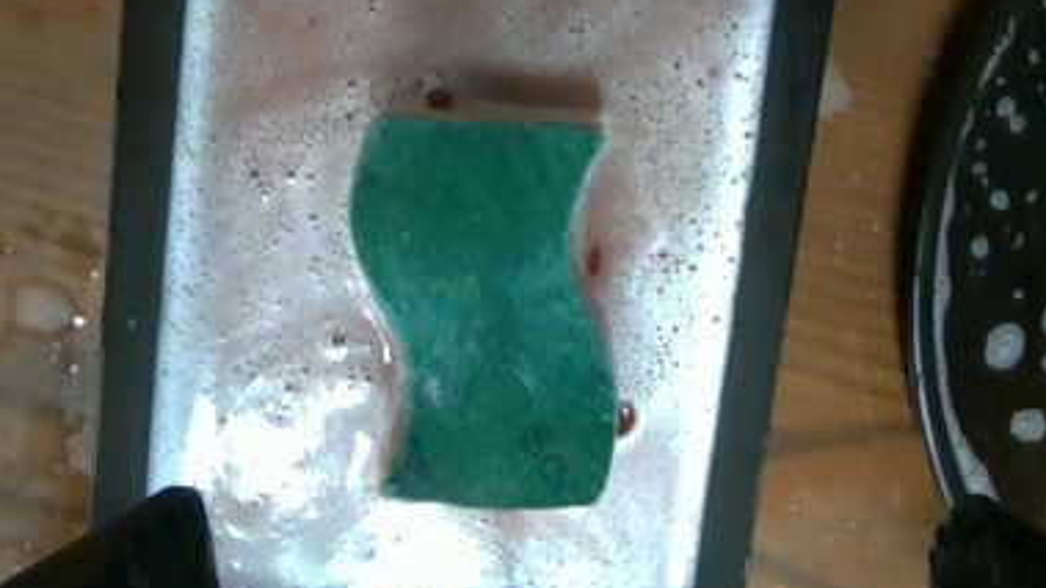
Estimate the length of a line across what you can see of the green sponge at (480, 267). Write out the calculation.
Actual size ≈ 11.2 cm
Endpoints: (472, 123), (494, 509)
Size in pixels = √((494 - 472)² + (509 - 123)²) = 387 px
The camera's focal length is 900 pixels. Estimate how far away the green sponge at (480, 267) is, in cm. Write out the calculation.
Depth = focal length · actual size / size in pixels = 900 · 11.2 / 387 = 26.0 cm
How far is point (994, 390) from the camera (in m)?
0.308
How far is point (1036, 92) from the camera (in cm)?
29.7
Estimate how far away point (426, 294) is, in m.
0.255
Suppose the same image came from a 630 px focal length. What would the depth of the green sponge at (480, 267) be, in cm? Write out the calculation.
Depth = focal length · actual size / size in pixels = 630 · 11.2 / 387 = 18.2 cm
